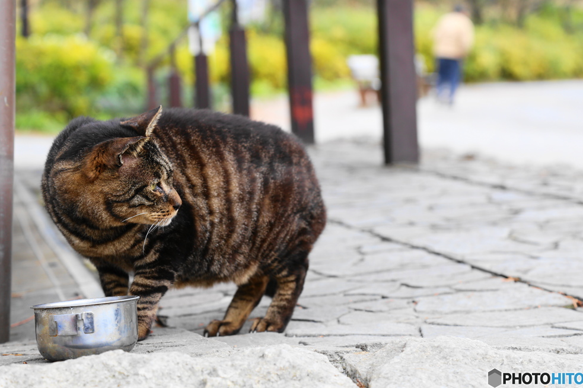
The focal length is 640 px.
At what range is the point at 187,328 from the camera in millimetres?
3110

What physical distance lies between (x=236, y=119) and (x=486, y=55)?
23.5 metres

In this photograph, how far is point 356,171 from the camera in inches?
294

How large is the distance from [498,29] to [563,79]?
4080mm

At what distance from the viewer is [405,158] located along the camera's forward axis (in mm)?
7421

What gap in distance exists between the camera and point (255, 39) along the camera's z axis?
25.9 m

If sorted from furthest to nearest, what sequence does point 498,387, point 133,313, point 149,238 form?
point 149,238
point 133,313
point 498,387

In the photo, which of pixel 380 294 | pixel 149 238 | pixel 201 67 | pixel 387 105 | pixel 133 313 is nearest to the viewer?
pixel 133 313

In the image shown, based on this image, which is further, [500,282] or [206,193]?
[500,282]

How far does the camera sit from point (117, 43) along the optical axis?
26430 millimetres

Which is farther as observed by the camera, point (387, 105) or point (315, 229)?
point (387, 105)

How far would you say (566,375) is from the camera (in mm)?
1901

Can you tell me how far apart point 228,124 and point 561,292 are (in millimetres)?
1804

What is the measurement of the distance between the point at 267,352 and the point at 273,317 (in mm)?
1078

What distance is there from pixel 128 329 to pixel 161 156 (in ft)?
2.71

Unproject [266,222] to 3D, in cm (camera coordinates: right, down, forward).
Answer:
(-11, 13, 295)

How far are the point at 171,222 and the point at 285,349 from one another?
1.00 metres

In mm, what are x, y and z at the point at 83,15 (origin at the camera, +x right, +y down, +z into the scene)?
(-10109, -8707, 31189)

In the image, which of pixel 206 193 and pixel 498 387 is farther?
pixel 206 193

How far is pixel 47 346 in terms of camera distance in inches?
82.0

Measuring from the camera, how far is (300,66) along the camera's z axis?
32.8 ft

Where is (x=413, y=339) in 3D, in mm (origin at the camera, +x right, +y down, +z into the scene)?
(400, 477, 2105)

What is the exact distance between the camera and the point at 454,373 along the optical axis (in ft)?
6.08
